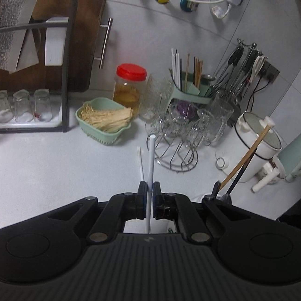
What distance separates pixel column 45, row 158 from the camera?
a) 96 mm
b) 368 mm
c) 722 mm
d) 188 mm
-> b
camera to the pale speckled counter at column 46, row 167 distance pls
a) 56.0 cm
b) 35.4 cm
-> b
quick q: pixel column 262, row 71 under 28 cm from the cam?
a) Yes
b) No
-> b
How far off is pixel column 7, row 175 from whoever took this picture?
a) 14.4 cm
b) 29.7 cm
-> b
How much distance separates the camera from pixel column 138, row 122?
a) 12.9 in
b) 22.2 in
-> b
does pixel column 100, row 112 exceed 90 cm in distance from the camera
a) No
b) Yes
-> a
